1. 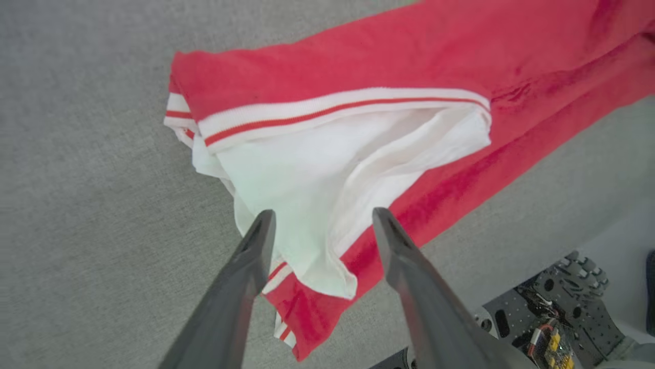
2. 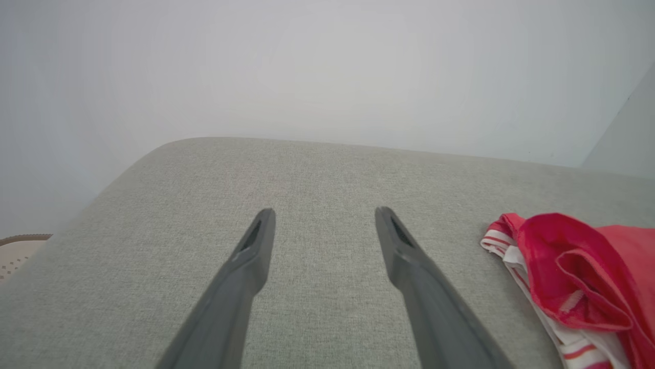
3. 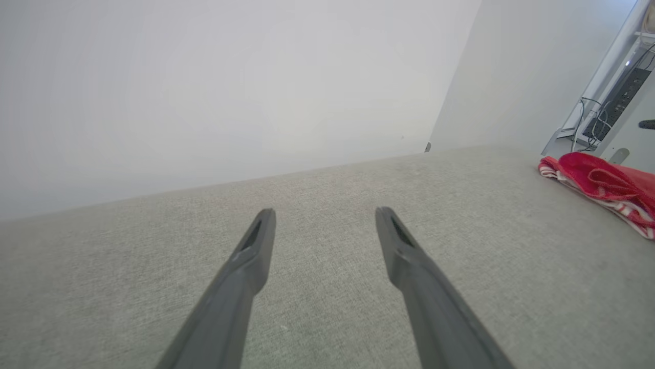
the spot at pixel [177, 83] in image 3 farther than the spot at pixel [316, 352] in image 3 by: 7 inches.
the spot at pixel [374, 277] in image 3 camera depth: 7 inches.
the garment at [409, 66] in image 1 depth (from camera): 6 inches.
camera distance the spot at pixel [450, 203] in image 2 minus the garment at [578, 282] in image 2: 4 inches.
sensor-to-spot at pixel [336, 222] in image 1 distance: 6 inches.
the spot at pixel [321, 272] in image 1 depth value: 6 inches.
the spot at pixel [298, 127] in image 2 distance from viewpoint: 22 inches.
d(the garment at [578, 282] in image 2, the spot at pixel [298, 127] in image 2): 19 inches.
